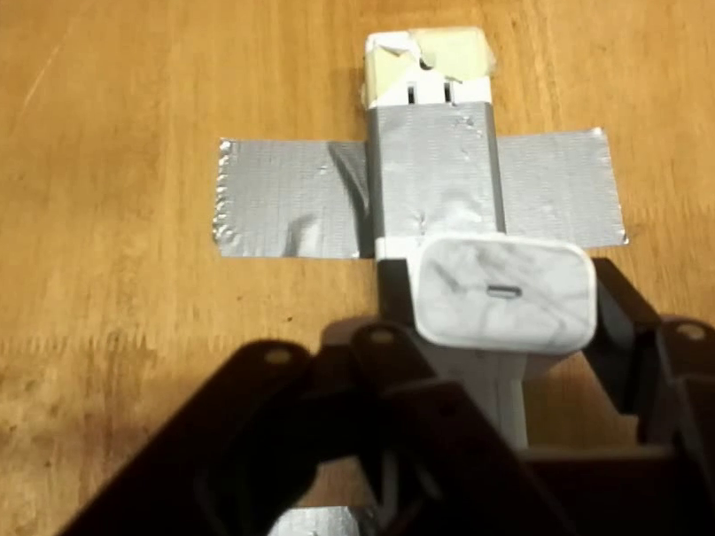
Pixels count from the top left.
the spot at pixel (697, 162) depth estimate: 25 centimetres
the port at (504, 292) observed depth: 15 centimetres
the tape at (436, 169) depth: 23 centimetres
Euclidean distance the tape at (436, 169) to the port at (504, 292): 9 centimetres
